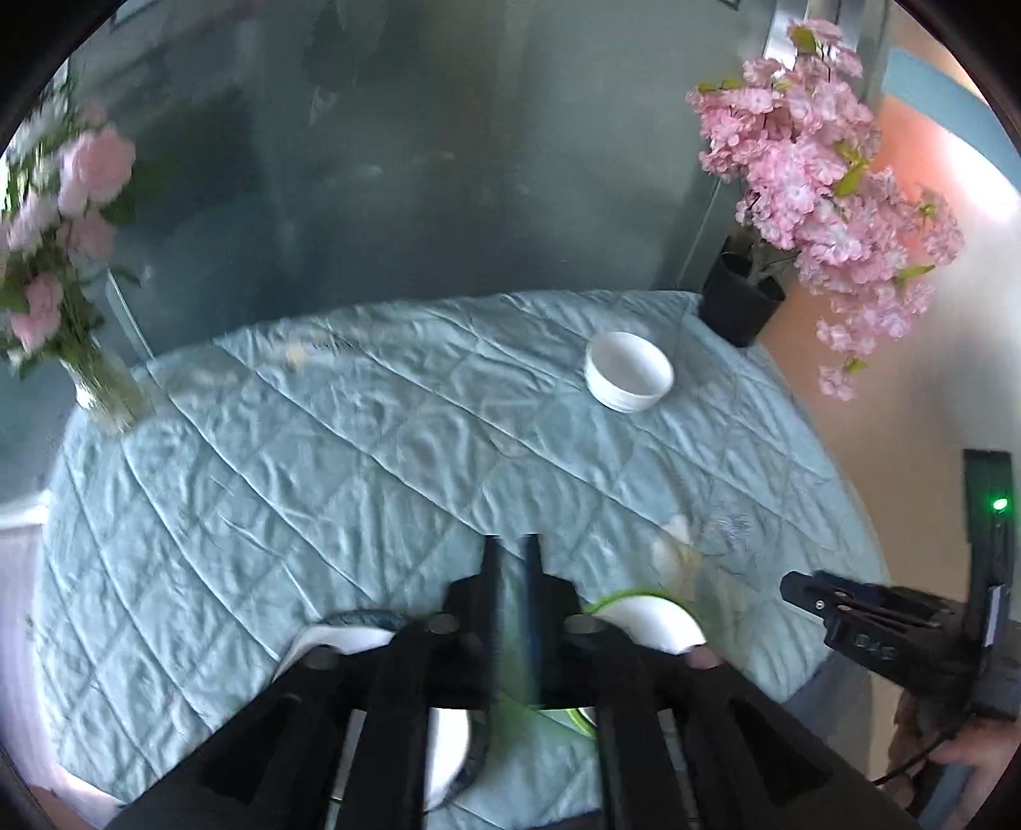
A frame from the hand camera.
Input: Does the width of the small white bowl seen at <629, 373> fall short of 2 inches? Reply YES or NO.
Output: NO.
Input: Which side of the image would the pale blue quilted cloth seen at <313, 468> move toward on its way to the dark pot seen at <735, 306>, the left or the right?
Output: Right.
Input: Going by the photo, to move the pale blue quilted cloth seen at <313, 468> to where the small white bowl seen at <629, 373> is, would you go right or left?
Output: Right.
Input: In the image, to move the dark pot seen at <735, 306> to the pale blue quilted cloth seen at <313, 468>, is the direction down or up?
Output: Down.
